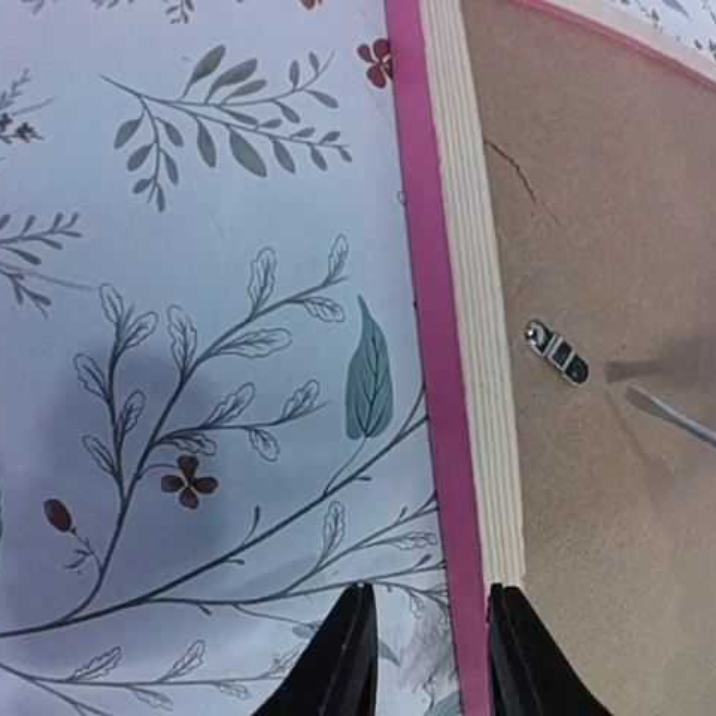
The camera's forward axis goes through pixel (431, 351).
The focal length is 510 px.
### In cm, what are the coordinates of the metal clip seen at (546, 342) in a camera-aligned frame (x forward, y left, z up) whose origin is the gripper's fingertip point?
(4.5, -3.2, 5.4)

